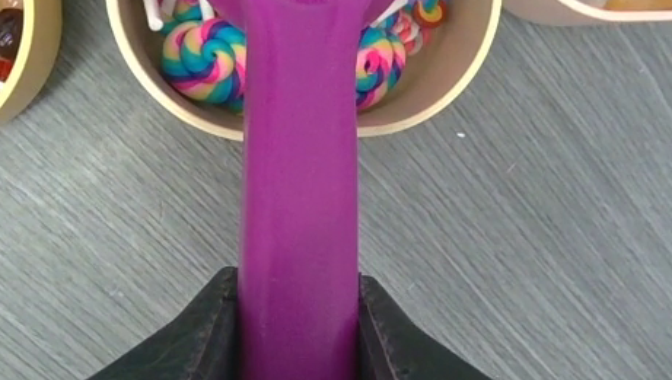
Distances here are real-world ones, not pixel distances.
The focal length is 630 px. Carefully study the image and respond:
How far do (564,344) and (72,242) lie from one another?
0.185 meters

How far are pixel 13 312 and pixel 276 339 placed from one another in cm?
13.6

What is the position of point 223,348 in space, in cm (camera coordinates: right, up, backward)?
(-1.8, -2.5, -9.9)

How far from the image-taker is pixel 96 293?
0.206 meters

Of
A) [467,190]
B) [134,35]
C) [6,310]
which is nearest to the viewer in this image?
[134,35]

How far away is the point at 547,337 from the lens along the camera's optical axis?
0.243 metres

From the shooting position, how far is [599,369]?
25.0 cm

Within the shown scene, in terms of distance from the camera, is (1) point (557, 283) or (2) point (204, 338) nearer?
(2) point (204, 338)

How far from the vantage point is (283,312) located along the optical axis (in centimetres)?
10.6

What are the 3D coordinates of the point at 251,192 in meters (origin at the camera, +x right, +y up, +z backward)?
(-0.015, -0.001, -0.109)

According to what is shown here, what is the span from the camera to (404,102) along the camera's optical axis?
7.64 inches

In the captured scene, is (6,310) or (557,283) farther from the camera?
(557,283)

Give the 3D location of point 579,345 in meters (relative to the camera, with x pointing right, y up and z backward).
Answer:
(0.095, -0.061, -0.246)

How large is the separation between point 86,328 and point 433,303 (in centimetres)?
12.2

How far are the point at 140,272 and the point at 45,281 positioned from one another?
31mm

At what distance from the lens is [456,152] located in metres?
0.223

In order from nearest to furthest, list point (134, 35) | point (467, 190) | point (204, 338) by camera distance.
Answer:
point (204, 338)
point (134, 35)
point (467, 190)

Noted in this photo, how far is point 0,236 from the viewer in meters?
0.197

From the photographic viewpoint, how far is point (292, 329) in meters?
0.106

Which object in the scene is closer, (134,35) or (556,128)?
(134,35)

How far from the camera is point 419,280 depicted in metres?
0.228

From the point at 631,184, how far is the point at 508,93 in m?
0.062

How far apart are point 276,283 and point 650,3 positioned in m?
0.165
